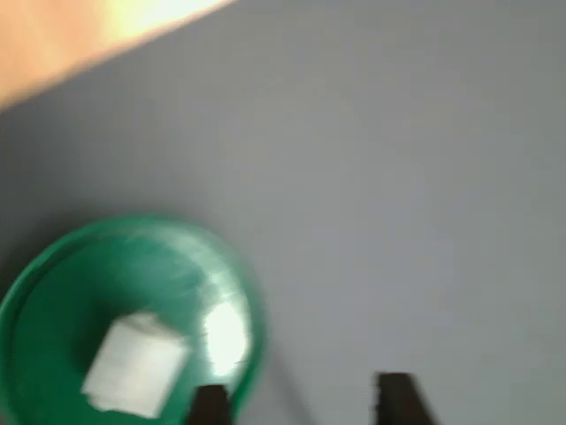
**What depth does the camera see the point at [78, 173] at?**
I'd estimate 18.4cm.

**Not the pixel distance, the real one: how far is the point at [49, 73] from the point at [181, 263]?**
Somewhere around 7.7cm.

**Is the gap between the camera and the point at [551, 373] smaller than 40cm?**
yes

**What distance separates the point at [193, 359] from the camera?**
19.9cm or so.

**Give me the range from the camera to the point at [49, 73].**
The camera is 17.8cm from the point at [49, 73].

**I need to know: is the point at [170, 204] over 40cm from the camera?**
no

